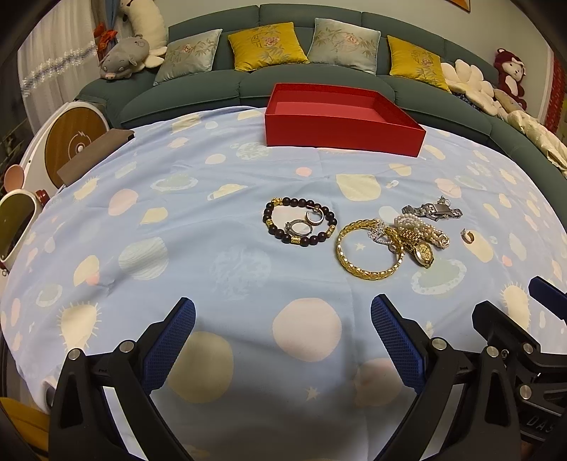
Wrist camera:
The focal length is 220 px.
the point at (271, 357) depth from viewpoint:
12.6 cm
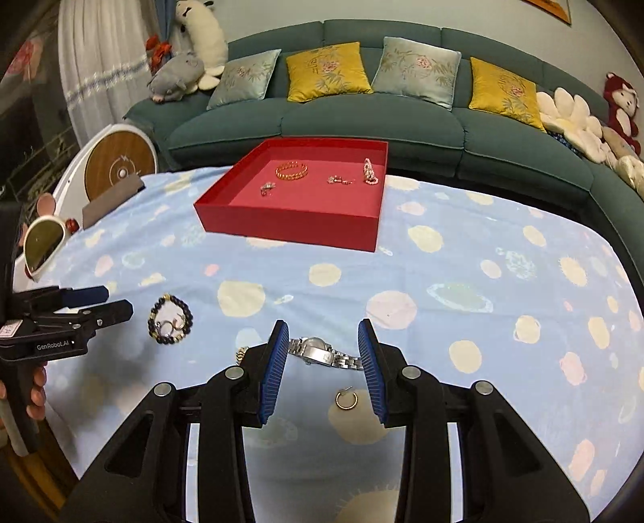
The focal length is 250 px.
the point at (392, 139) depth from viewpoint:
76.6 cm
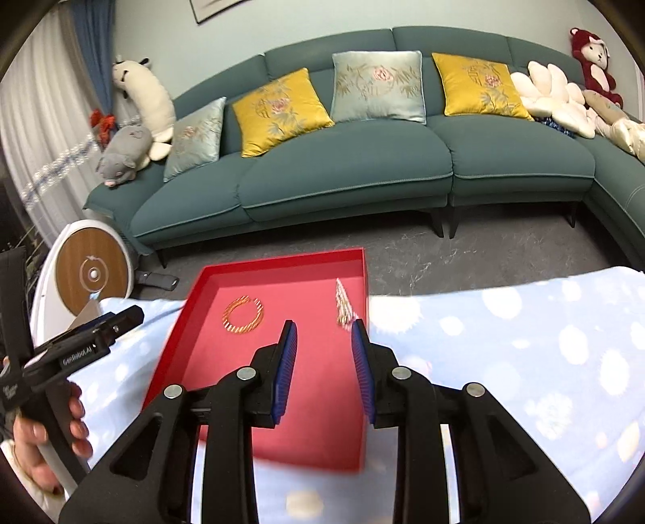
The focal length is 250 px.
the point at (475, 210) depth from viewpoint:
92.4 cm
